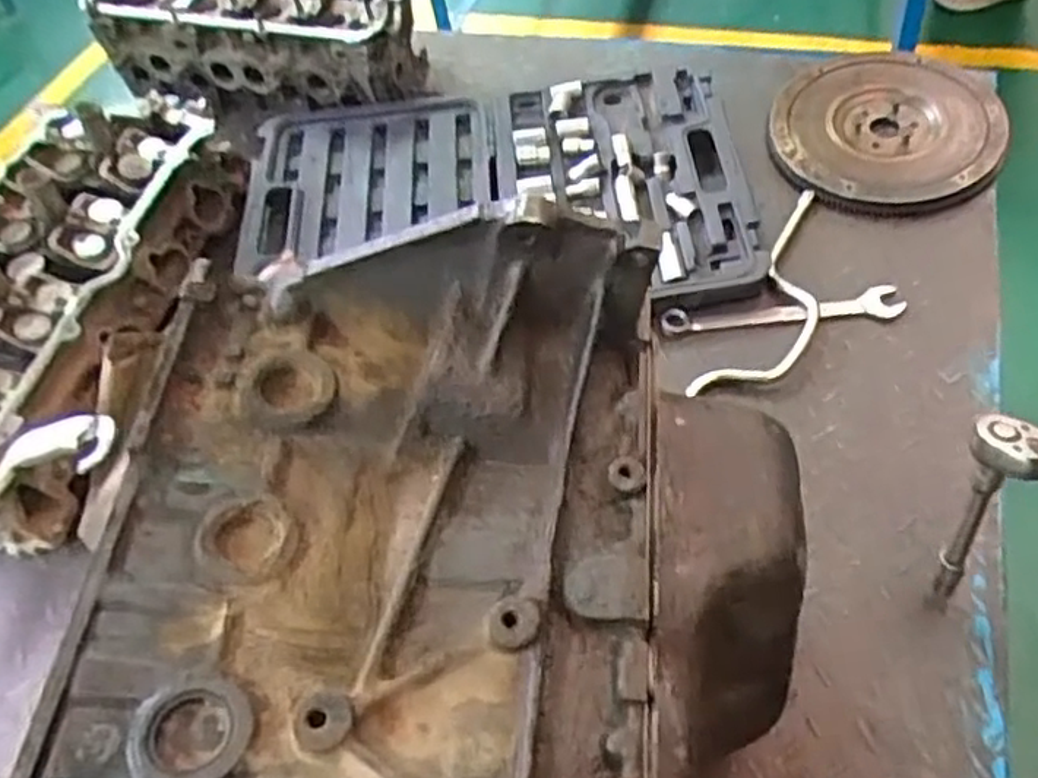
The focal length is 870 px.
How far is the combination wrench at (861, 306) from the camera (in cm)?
89.8
